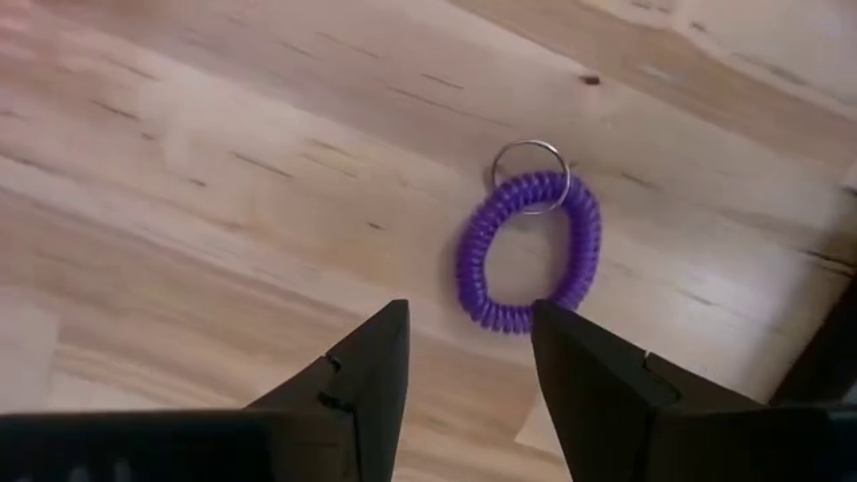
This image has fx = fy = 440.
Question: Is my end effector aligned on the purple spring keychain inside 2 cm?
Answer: No

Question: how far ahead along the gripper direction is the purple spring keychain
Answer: Estimated 4.3 cm.

